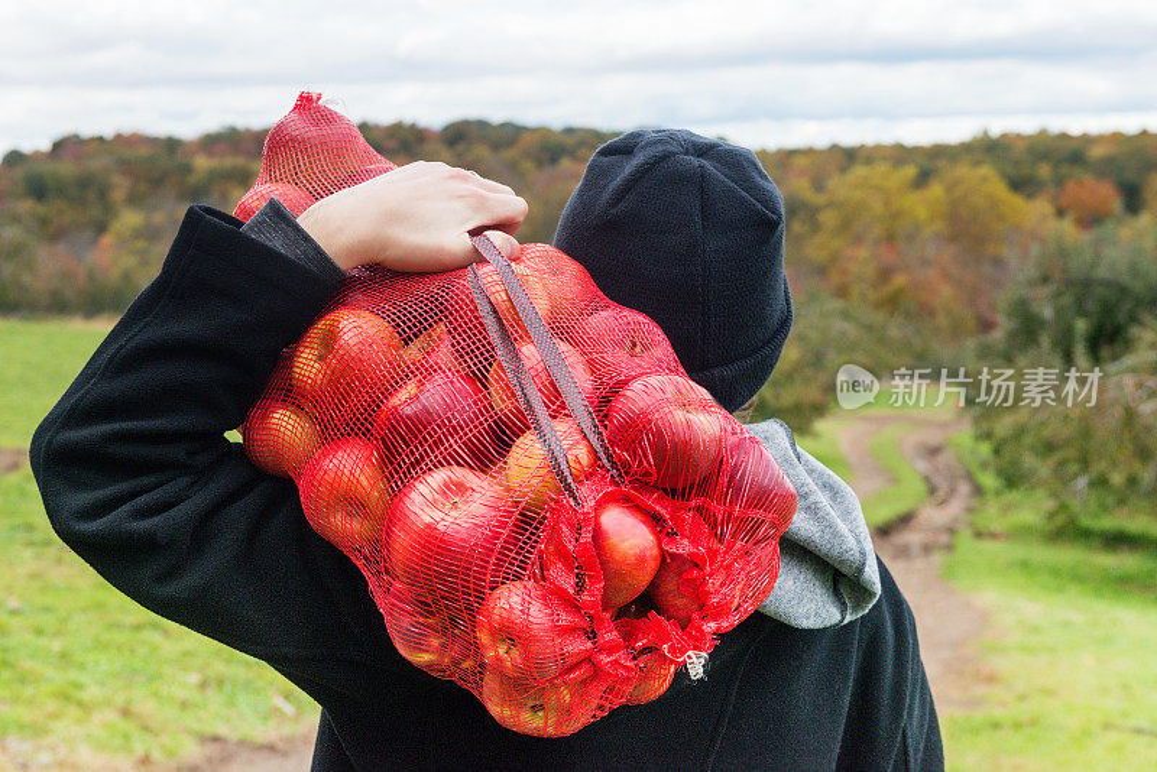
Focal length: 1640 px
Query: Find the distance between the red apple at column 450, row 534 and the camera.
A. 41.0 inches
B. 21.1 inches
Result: A. 41.0 inches
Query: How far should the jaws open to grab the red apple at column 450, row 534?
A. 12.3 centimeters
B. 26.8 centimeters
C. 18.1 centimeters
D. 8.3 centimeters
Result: D. 8.3 centimeters
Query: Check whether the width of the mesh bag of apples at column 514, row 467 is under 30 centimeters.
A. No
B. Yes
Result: B. Yes
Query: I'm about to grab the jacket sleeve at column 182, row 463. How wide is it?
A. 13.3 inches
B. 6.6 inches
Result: B. 6.6 inches
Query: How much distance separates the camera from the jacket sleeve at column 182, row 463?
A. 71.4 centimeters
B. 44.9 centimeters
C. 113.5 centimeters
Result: C. 113.5 centimeters
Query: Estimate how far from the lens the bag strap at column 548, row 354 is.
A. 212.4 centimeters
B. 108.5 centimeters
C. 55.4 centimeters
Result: B. 108.5 centimeters
